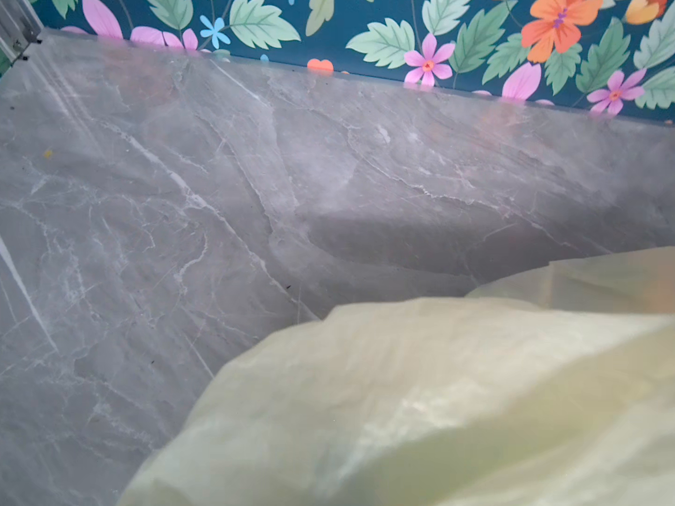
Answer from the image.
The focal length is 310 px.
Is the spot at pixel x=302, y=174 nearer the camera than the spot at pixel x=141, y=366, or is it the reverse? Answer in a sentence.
When the spot at pixel x=302, y=174 and the spot at pixel x=141, y=366 are compared by distance to the camera, the closer is the spot at pixel x=141, y=366.

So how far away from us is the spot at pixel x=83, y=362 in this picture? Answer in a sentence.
Relative to the camera, the spot at pixel x=83, y=362 sits at a depth of 8 inches.

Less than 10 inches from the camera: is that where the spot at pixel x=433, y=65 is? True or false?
False

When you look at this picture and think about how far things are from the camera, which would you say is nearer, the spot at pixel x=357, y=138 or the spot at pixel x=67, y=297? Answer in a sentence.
In this photo, of the spot at pixel x=357, y=138 and the spot at pixel x=67, y=297, the one closer to the camera is the spot at pixel x=67, y=297.

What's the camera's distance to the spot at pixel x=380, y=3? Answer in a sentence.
The camera sees the spot at pixel x=380, y=3 at a depth of 14 inches.

